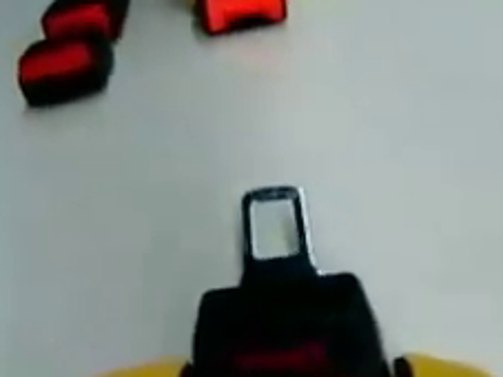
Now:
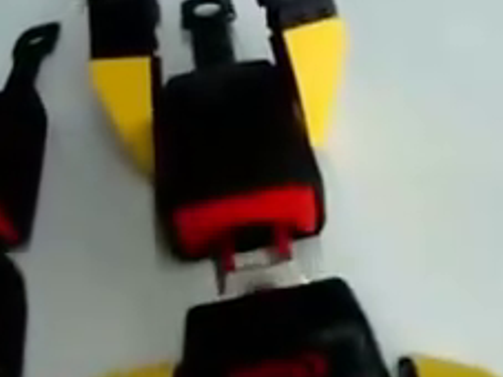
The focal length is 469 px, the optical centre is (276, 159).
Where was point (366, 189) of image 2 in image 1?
[315, 9]
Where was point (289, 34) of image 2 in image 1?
out of view
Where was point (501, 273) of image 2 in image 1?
[392, 36]
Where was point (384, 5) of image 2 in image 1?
out of view
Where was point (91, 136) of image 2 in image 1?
[158, 4]
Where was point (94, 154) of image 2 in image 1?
[159, 9]
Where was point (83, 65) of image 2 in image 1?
out of view
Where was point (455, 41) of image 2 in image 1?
out of view
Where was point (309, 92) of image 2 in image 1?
out of view
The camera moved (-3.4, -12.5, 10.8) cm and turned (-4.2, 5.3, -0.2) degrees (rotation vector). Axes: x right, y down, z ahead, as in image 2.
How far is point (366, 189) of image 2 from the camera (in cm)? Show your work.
In image 1: (315, 9)
Lens distortion: too large to triangulate
Depth ~ 16.7 cm
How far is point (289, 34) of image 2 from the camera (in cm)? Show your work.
In image 1: out of view, so can't triangulate
Depth ~ 15.2 cm
